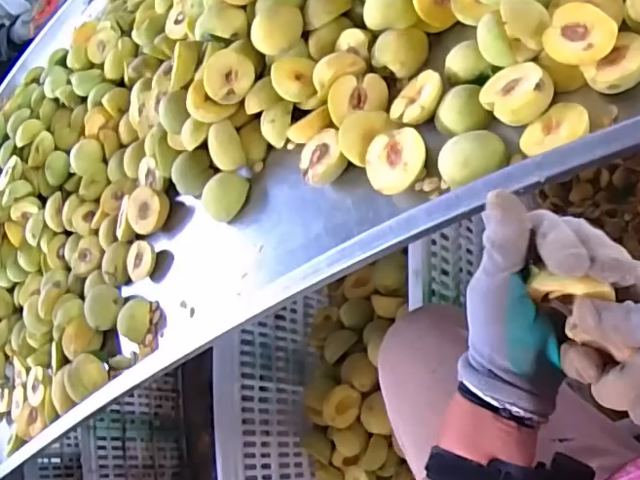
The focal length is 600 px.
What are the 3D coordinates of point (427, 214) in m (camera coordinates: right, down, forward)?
(0.086, -0.020, 0.485)

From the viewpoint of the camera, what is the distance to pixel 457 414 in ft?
1.210

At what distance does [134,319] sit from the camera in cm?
76.5

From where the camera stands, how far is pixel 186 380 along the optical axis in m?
1.335

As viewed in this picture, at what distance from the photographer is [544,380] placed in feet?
1.157

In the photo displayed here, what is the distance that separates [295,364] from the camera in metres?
0.987

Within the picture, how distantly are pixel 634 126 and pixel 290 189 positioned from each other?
39.2 cm

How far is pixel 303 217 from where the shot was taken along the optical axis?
0.653m

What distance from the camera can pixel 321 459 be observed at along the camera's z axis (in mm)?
931

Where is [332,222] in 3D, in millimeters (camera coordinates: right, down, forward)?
(12, -17, 618)

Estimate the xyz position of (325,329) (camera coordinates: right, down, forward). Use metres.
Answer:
(0.009, 0.145, 0.990)

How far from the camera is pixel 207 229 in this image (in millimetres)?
755

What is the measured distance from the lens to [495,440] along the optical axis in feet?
1.129
